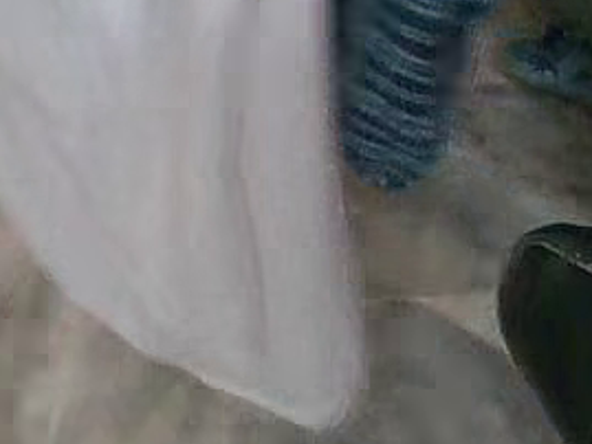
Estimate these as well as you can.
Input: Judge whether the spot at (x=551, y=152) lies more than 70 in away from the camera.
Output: no
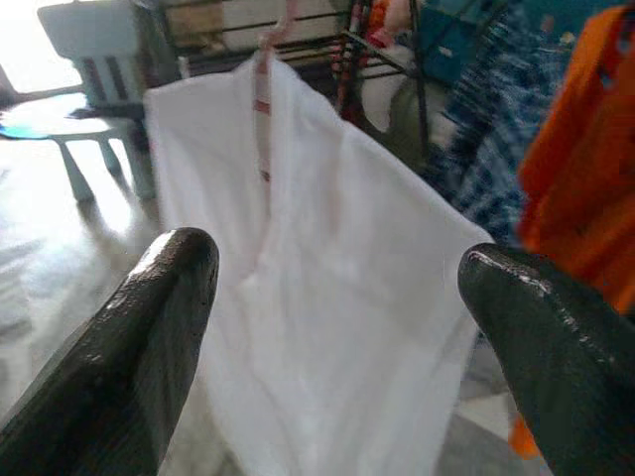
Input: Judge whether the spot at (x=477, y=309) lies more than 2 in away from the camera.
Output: yes
